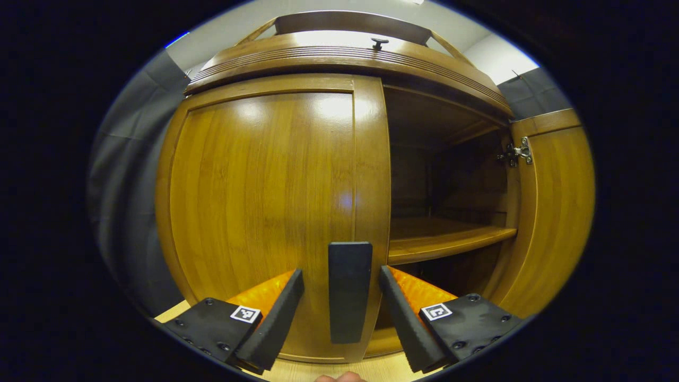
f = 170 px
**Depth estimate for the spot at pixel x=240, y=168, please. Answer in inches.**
about 5 inches

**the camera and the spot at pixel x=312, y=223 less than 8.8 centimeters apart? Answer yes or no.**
no

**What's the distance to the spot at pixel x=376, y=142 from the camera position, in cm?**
about 15 centimeters

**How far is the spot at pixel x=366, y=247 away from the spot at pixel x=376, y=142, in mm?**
about 105 millimeters

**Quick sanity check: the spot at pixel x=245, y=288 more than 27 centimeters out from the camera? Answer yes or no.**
no

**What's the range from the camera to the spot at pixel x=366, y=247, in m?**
about 0.13 meters

